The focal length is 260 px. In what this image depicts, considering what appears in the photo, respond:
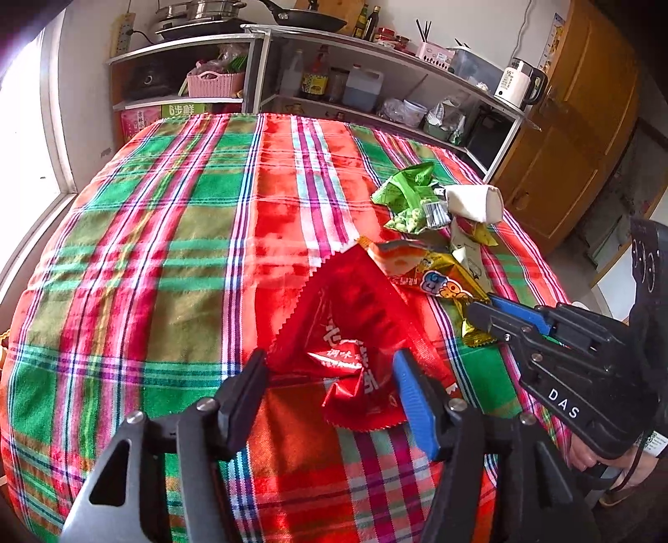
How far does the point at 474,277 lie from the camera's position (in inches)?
7.81

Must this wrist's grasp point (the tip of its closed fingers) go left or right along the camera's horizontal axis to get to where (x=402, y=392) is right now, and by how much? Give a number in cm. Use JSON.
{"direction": "right", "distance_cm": 3.0}

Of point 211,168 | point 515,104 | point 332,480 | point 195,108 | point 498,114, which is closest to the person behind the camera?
point 332,480

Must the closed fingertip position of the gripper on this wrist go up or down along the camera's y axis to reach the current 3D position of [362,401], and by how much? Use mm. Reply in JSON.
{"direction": "down", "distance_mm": 18}

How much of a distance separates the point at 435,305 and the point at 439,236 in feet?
0.288

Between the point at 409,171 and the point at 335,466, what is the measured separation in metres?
0.222

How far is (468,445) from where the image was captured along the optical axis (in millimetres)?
54

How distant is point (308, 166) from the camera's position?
0.810 feet

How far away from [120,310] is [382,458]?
0.161m

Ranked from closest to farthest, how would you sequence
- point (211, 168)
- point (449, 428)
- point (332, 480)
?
point (449, 428) → point (332, 480) → point (211, 168)

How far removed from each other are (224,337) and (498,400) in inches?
6.92

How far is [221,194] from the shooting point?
0.631 feet

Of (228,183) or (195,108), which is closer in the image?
(228,183)

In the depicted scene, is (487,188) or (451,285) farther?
(487,188)

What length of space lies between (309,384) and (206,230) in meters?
0.124

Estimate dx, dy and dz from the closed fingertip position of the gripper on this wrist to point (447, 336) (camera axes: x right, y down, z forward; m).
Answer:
(0.078, -0.002, 0.027)

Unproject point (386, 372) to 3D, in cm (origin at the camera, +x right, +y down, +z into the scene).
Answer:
(2.6, 4.0, 11.4)

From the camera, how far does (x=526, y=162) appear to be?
87.5cm

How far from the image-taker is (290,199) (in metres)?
0.205

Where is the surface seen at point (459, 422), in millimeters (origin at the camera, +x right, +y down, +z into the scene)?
(40, 42, 64)

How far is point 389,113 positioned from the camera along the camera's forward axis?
38.31 inches

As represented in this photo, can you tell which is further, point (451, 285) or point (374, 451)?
point (451, 285)

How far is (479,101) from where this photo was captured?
3.076 feet

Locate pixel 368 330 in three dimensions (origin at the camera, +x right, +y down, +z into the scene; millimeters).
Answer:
(18, 20, 119)

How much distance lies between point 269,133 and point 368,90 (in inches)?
37.01

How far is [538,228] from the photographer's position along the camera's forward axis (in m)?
1.151

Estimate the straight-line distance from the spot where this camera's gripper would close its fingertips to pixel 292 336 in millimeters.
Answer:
26
